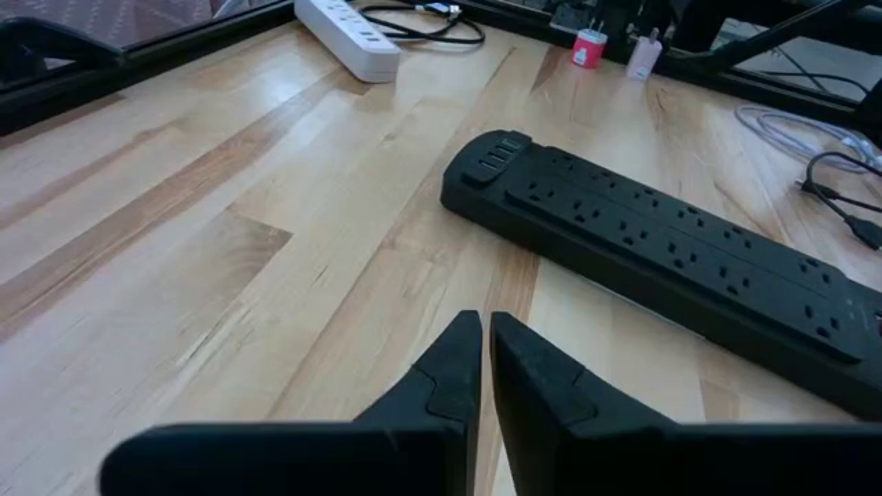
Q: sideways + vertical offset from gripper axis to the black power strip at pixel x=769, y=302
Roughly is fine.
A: It's 0.17 metres right and 0.06 metres down.
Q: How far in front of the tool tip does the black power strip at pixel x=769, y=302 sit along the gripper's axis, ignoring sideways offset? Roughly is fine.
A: That'd be 0.13 metres.
